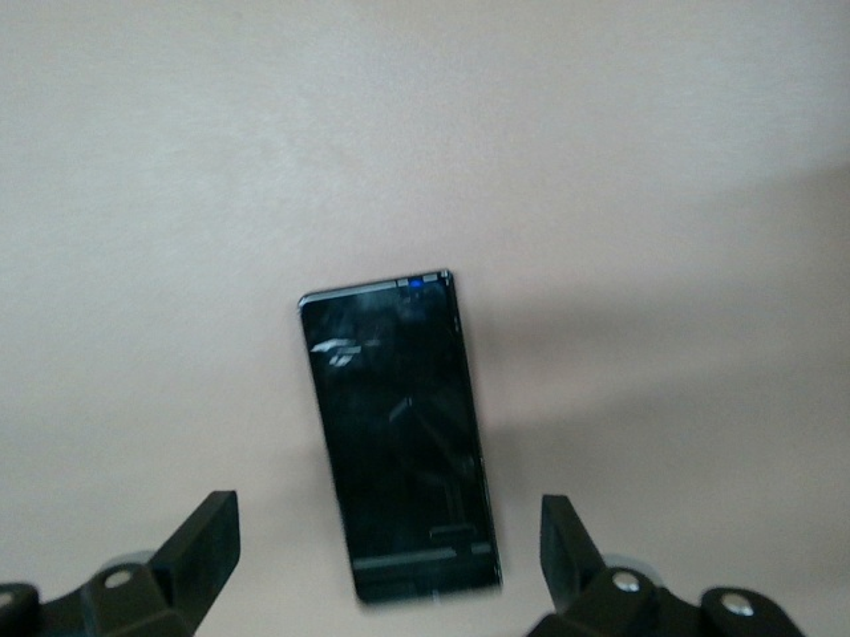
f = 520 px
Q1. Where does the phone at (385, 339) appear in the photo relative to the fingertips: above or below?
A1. above

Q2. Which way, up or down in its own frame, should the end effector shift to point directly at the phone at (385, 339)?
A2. up

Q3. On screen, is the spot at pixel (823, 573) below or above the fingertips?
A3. below

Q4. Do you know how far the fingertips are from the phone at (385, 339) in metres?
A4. around 0.088 m

